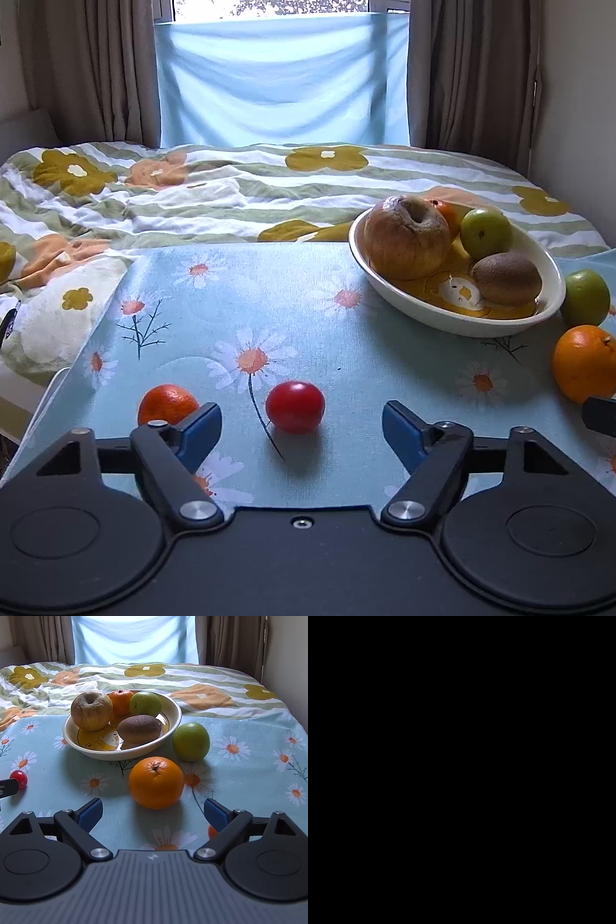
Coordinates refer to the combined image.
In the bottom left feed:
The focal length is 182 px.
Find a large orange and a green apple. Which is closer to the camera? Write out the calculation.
Large orange: pixel (155, 782), depth ≈ 17.8 cm
Green apple: pixel (190, 741), depth ≈ 23.1 cm
Depths: 17.8 < 23.1
Closer: large orange
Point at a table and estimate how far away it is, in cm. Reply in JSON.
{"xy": [258, 778], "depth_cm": 22.6}
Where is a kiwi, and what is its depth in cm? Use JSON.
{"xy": [139, 728], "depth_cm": 25.8}
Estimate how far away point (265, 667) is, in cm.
108.4
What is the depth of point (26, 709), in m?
0.856
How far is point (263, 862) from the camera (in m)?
0.045
